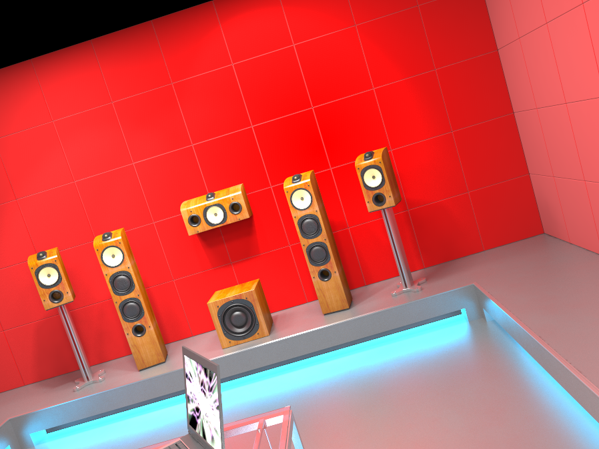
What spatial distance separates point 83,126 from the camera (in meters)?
4.75

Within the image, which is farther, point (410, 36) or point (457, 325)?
point (410, 36)

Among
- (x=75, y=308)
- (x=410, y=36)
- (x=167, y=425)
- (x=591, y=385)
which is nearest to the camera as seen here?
(x=591, y=385)

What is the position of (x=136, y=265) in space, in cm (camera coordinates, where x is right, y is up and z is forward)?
(-124, -31, 453)

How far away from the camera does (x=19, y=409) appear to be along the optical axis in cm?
440

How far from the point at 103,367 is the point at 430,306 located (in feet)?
8.82

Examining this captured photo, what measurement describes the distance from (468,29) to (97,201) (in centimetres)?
323

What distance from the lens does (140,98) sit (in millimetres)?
4698

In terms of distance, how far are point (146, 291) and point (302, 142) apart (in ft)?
5.82

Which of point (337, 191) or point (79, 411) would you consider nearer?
point (79, 411)

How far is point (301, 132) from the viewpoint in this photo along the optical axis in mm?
4689

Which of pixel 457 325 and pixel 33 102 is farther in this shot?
pixel 33 102

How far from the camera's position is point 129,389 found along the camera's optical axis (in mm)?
4183

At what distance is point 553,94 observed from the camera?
148 inches

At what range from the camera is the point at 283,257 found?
4.82 meters

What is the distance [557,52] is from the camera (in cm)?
353

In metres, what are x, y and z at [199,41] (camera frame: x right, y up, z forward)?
(-0.77, 1.42, 4.62)

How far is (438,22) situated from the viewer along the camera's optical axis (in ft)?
14.9

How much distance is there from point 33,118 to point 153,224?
1247 mm

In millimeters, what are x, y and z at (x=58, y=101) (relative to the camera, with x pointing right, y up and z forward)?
(-1900, 970, 4725)

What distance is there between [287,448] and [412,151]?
11.2ft

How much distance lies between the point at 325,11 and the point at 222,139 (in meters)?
1.27

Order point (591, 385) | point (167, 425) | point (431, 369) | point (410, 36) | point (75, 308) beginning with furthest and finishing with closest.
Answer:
point (75, 308) > point (410, 36) > point (167, 425) > point (431, 369) > point (591, 385)
